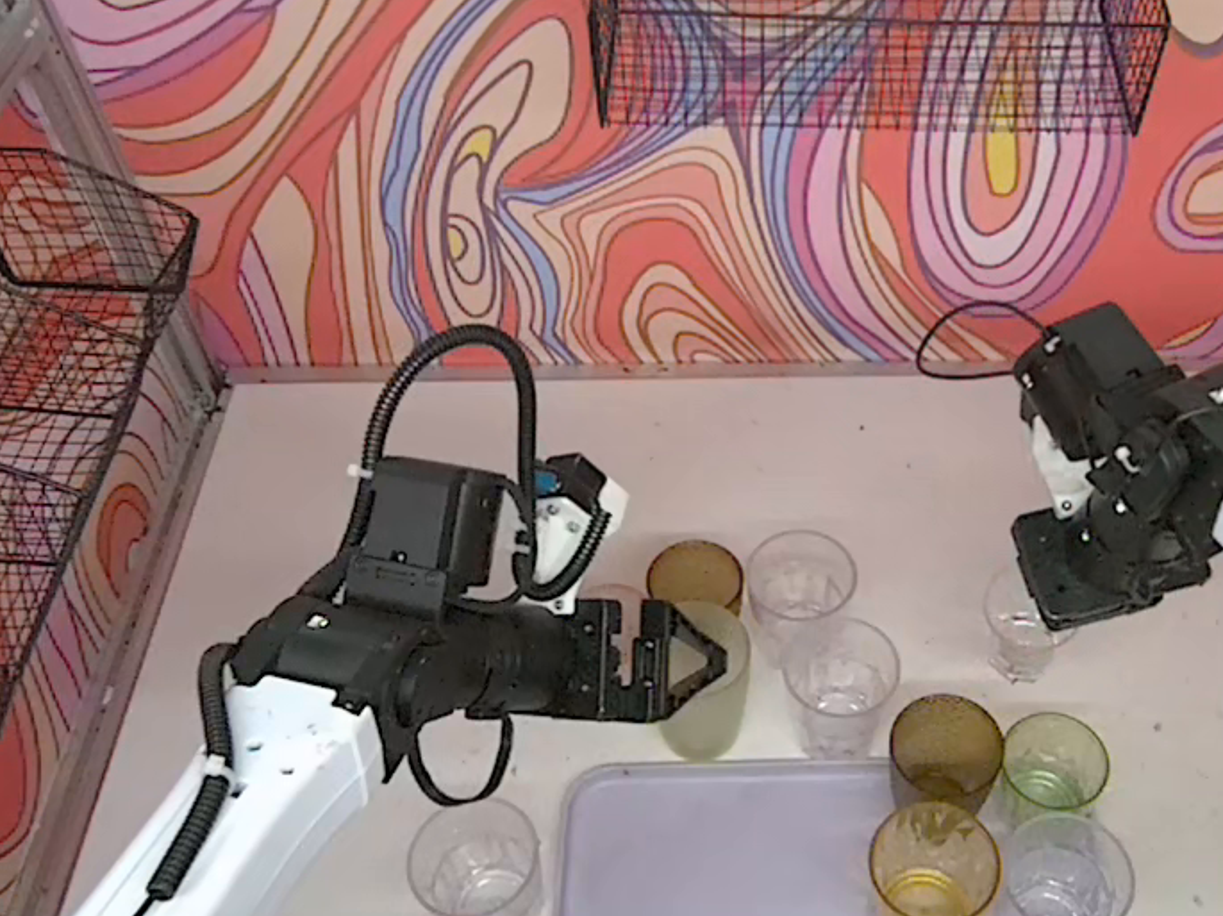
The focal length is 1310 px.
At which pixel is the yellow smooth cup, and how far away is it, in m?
(932, 868), 0.916 m
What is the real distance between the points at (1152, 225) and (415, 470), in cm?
77.0
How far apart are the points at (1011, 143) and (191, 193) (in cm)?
69.1
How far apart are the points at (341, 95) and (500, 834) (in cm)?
59.5
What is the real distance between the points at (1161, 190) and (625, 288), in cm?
48.3
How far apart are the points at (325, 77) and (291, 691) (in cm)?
65.7
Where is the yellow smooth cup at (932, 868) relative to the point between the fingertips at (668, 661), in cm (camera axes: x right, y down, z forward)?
17.6, 15.9, 11.2
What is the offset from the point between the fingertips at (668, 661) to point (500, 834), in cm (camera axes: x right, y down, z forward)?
-11.9, 12.5, 7.4
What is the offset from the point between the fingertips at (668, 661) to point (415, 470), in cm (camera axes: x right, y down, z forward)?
-10.9, -11.4, -17.2
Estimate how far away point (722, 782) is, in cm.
95.9
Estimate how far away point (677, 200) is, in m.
1.132
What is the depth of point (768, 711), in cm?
99.2
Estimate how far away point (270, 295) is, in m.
1.201
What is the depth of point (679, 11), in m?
1.006
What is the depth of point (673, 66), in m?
1.041
